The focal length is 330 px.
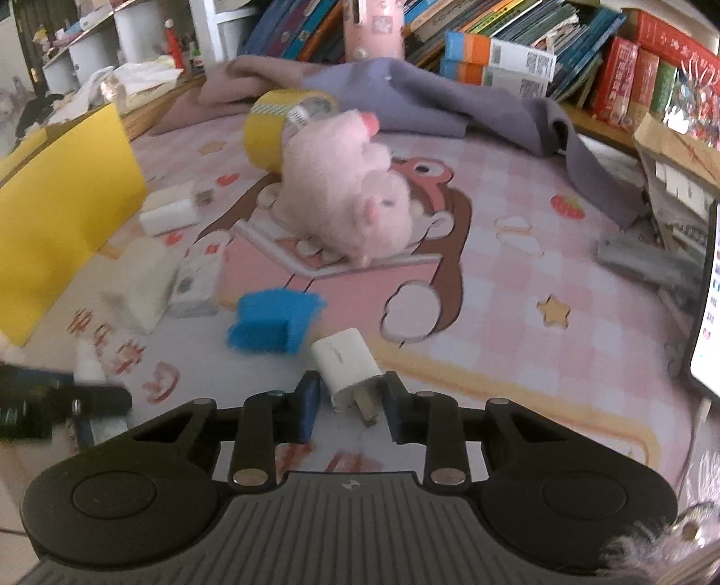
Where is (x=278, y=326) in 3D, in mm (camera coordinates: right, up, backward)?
(-36, -13, -171)

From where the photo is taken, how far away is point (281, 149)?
0.829ft

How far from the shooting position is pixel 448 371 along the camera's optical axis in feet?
0.567

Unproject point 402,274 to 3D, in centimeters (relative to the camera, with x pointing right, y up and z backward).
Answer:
(3.5, 1.7, -21.7)

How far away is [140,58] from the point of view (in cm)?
61.1

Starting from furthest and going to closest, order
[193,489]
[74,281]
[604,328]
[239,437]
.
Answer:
[74,281]
[604,328]
[239,437]
[193,489]

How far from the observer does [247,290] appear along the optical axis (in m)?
0.216

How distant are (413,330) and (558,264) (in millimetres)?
131

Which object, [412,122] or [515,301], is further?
[412,122]

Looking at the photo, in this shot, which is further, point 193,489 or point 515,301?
point 515,301

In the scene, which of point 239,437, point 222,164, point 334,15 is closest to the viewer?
point 239,437

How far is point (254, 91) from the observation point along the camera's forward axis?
0.396 metres

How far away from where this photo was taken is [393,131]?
353 mm

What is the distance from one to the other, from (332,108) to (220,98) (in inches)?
9.26

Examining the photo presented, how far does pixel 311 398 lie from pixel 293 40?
1.990 ft

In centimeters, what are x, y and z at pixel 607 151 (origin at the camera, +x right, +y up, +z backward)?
(32.7, 18.8, -30.0)

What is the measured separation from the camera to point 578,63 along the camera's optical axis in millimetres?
293

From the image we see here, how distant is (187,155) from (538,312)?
0.415 metres

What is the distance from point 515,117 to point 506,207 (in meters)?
0.140

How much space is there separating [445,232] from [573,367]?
133 mm

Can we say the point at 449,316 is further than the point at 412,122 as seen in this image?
No

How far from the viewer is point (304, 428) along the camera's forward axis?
0.311 feet

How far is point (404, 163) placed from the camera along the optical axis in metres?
0.306
